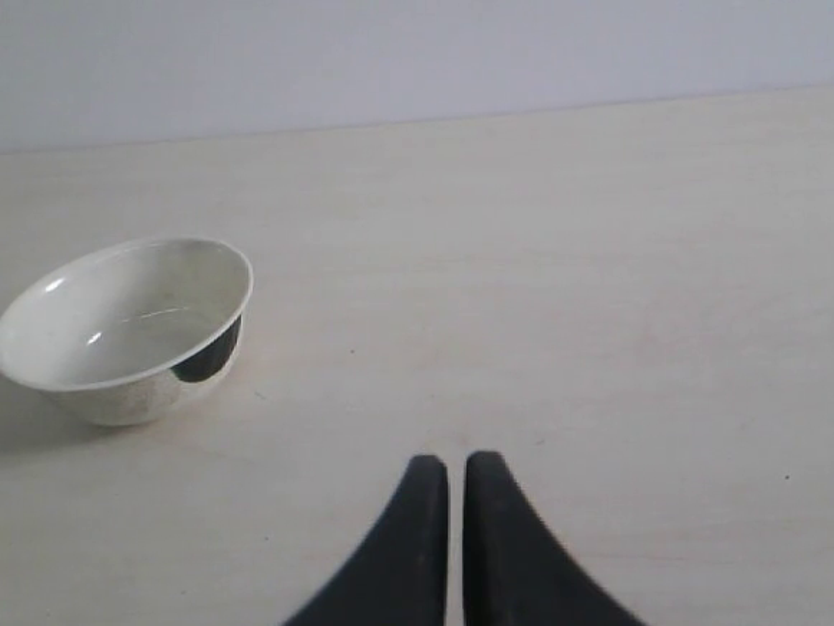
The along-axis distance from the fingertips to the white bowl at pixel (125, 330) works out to 283 mm.
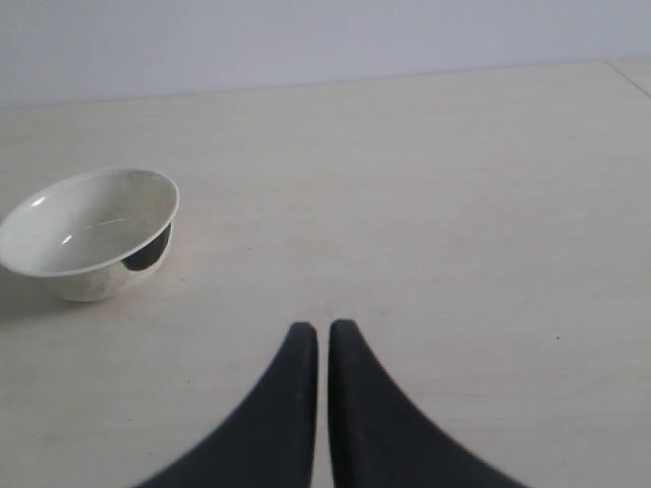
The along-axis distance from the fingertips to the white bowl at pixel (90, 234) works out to 283 mm.
